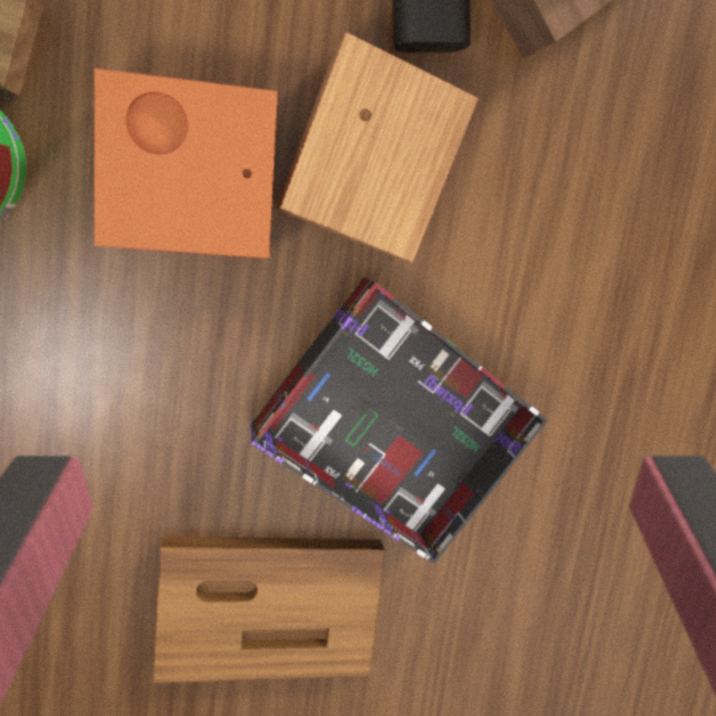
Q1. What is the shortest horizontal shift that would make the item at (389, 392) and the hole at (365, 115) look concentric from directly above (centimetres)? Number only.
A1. 15.4

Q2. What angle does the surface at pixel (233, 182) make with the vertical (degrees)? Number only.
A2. 90

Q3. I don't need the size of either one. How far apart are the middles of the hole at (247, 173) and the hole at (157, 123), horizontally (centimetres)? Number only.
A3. 4.1

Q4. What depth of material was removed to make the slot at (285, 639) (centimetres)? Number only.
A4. 0.8

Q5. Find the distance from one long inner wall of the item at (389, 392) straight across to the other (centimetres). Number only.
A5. 9.5

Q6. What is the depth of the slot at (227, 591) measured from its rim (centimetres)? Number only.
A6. 0.9

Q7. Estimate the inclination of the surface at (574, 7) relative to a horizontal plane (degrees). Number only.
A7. 0

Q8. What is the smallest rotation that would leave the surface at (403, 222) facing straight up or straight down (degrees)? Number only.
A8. 0

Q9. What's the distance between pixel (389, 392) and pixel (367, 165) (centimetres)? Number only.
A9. 12.4

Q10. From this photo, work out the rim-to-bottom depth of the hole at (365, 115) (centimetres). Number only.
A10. 0.4

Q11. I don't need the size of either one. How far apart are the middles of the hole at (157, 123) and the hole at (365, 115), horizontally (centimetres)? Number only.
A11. 8.9

